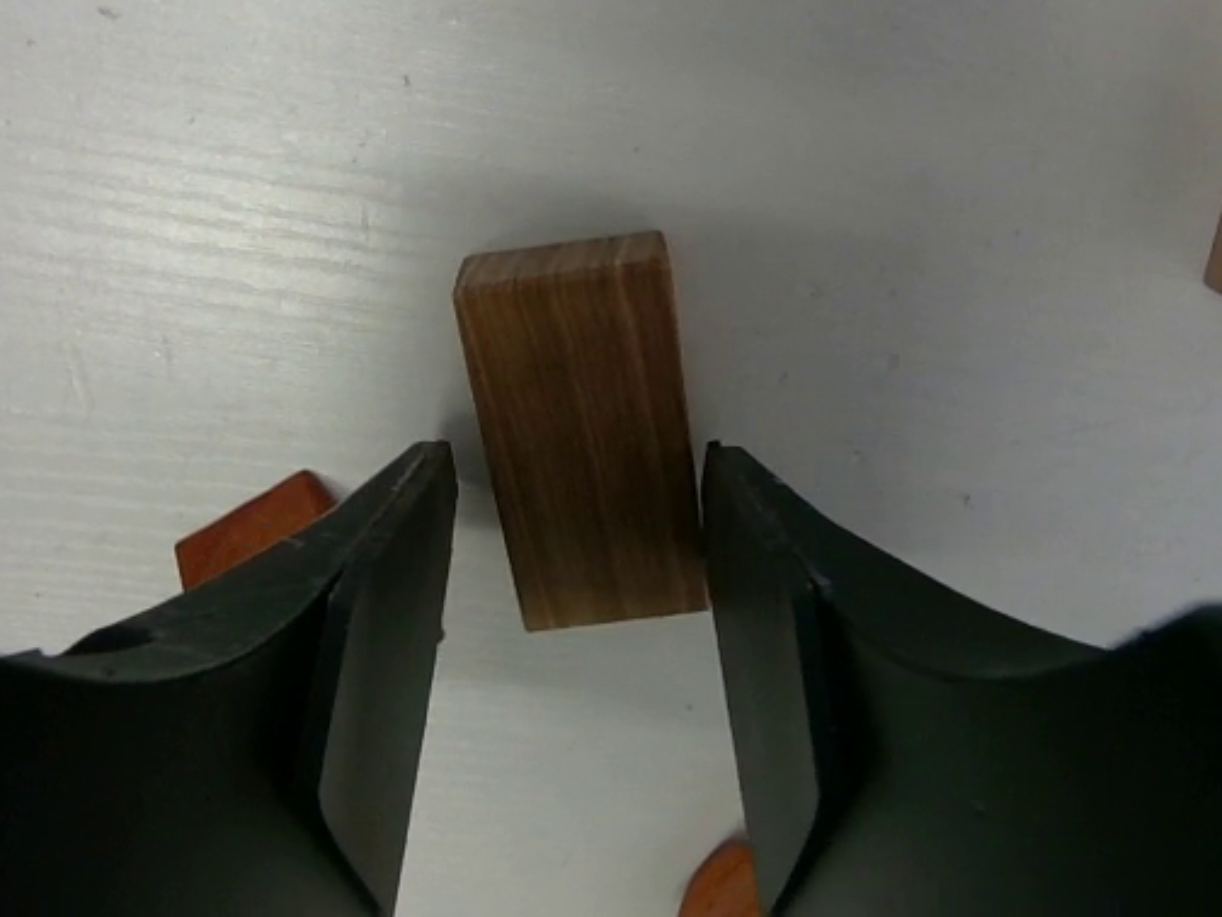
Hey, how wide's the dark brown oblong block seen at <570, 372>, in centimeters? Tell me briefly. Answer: Best guess: 2.9 cm.
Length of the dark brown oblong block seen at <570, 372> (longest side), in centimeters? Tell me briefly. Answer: Best guess, 5.9 cm.
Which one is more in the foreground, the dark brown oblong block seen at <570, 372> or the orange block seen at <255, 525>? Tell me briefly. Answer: It looks like the dark brown oblong block is nearer.
